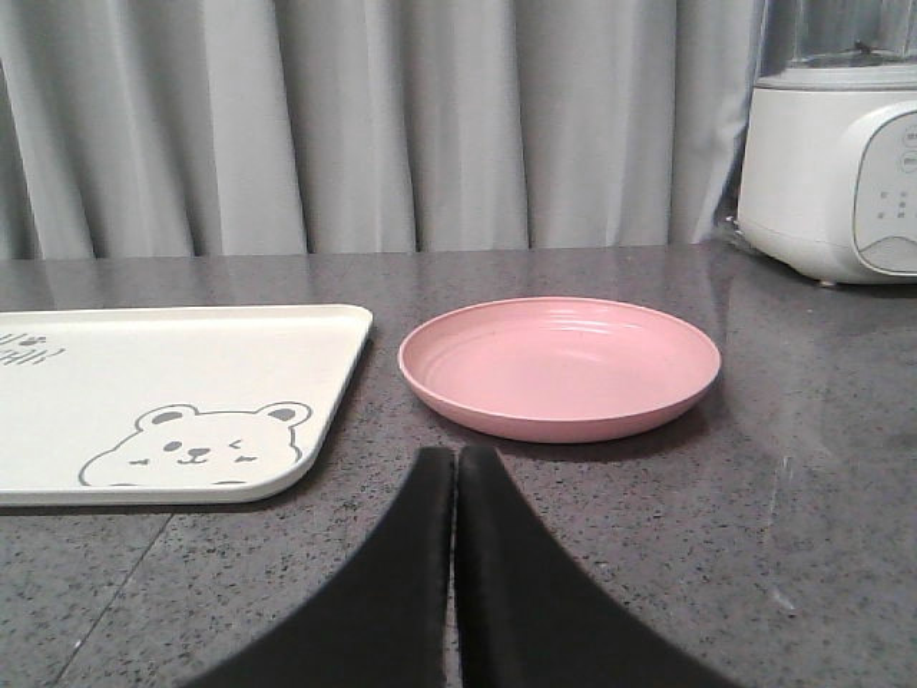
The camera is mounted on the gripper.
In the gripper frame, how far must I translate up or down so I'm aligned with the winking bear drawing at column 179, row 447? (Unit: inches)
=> Down: 5.4 inches.
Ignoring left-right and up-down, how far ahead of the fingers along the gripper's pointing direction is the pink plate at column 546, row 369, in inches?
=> 12.9 inches.
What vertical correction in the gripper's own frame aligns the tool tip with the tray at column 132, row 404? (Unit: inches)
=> Down: 5.6 inches.
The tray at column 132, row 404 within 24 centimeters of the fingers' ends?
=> Nope.
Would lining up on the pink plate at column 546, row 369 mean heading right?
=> Yep.
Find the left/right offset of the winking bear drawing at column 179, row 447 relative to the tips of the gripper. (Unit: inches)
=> Left: 6.0 inches.
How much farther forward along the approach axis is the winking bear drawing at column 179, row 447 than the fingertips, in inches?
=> 9.7 inches.
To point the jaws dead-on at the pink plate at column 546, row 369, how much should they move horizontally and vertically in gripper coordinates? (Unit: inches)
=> Right: 2.5 inches / down: 5.1 inches.
